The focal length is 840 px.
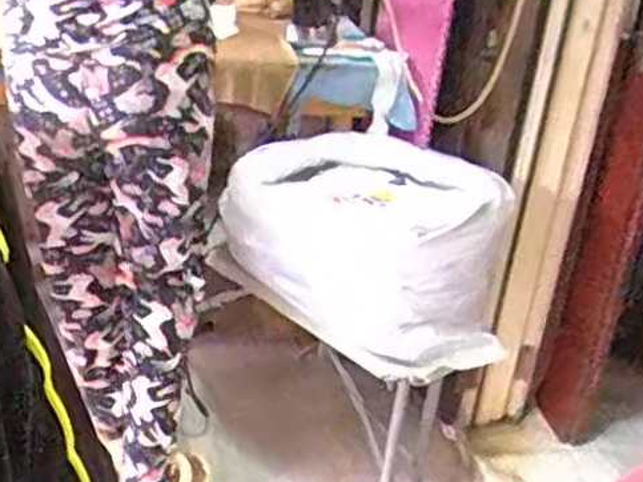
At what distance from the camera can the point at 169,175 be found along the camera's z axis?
1.361m

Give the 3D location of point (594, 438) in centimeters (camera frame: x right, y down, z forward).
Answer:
(66.3, 48.1, 208.6)

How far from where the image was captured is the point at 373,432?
66.83 inches

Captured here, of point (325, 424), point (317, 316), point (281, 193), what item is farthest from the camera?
point (325, 424)

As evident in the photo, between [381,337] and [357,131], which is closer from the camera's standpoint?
[381,337]

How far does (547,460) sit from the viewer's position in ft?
5.983

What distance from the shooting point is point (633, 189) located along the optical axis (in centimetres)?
163.8

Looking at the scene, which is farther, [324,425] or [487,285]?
[324,425]

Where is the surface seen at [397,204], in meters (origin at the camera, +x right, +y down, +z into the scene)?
(0.145, -0.070, 1.624)

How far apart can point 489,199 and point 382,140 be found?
36.0 cm

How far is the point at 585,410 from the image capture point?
2108mm

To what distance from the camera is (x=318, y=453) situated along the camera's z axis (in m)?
1.908

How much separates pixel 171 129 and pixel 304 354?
0.796 meters

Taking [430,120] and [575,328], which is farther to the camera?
[575,328]

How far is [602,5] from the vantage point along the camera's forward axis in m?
1.454

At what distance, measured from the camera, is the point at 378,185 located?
1689 mm

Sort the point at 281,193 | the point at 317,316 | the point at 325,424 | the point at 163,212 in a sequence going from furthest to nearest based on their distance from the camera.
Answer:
the point at 325,424, the point at 281,193, the point at 317,316, the point at 163,212

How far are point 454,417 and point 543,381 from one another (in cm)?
41.3

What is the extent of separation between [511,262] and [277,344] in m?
0.609

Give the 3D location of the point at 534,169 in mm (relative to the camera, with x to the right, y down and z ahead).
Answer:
(410, -137, 1645)

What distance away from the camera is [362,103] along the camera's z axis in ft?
6.090

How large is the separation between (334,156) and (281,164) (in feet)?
0.412

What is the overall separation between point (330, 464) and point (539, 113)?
2.901ft
